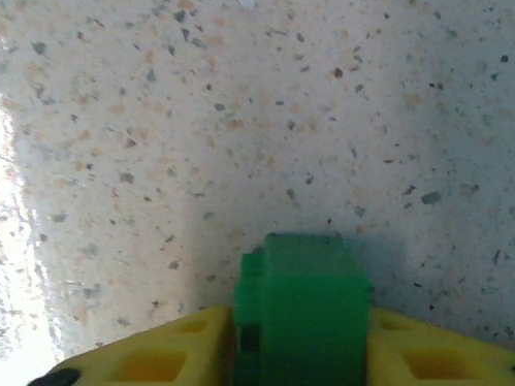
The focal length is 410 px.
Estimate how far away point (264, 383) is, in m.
0.074
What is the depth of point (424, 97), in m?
0.104
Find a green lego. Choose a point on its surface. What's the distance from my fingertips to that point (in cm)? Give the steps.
Where the fingertips would meet: at (291, 325), depth: about 9.3 cm
Green lego: at (302, 299), depth: about 7.3 cm
Ahead = object depth - fingertip depth = 7.3 - 9.3 = -2.0 cm
Right of the fingertips: about 0.2 cm
Down from the fingertips: about -1.2 cm
Straight-line distance = sqrt(ahead^2 + right^2 + down^2) = sqrt((-2.0)^2 + 0.2^2 + (-1.2)^2) = 2.3 cm
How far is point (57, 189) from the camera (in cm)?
9.4
